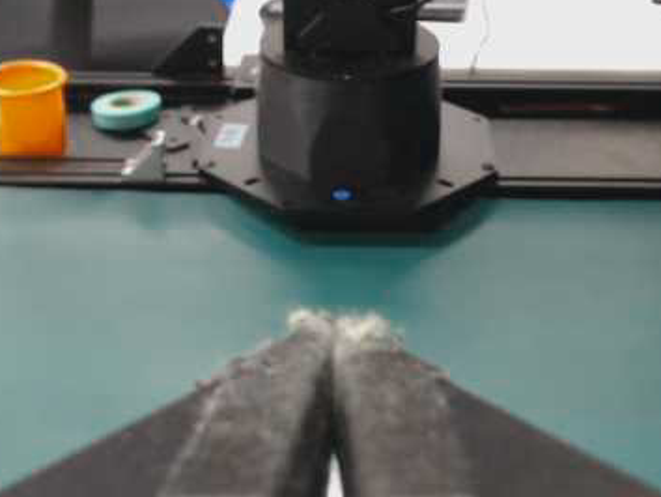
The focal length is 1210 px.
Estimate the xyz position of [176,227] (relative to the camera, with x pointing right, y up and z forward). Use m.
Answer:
(-0.097, 0.013, 0.765)

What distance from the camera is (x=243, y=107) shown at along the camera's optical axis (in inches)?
34.29

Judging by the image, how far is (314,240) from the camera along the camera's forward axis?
29.53 inches

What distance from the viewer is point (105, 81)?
92.6 centimetres

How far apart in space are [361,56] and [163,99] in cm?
25.0

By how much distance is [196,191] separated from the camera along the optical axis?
80.7 centimetres

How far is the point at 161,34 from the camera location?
1729 millimetres

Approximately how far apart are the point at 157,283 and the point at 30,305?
7.2cm

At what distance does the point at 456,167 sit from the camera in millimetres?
783

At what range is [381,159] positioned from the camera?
0.743m

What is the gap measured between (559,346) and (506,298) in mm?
54

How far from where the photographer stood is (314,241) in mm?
748

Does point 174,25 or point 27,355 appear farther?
point 174,25

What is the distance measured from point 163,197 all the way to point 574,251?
0.268 m

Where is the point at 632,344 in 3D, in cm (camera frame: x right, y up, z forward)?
(16.1, -5.1, 64.8)

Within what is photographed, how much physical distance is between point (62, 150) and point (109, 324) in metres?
0.226

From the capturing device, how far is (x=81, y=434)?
58.2 cm

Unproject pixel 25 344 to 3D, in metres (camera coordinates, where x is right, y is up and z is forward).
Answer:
(-0.163, -0.051, 0.650)

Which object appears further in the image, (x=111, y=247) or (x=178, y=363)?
(x=111, y=247)

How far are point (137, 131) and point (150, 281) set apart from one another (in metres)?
0.203

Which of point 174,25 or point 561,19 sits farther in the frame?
point 174,25

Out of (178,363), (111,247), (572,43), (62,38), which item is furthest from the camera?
(62,38)

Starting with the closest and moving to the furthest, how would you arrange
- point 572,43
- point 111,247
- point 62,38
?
point 111,247 → point 572,43 → point 62,38
